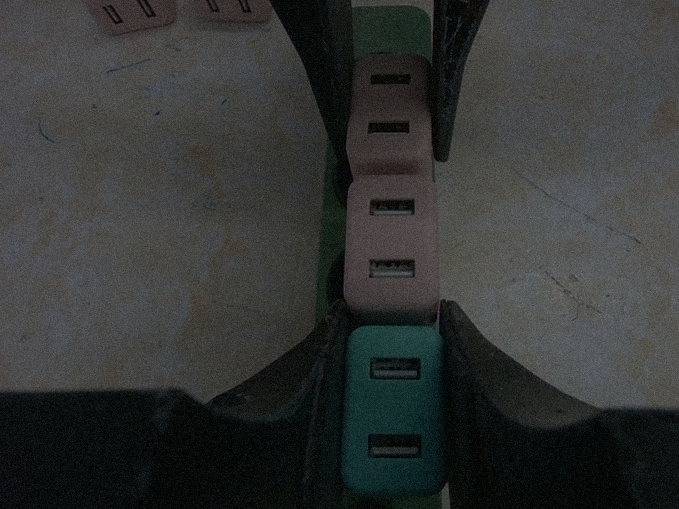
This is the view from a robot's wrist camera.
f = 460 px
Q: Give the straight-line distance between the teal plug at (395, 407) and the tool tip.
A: ~43mm.
